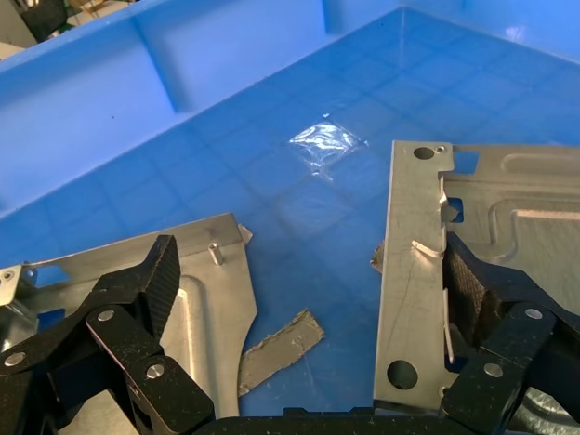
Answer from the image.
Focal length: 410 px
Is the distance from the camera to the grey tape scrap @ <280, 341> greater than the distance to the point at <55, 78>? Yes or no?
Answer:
No.
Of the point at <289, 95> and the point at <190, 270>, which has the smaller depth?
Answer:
The point at <190, 270>.
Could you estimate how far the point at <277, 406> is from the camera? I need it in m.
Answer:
Approx. 0.135 m.
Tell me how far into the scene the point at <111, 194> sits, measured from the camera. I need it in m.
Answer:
Approx. 0.221 m.
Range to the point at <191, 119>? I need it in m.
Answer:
Approx. 0.254 m.
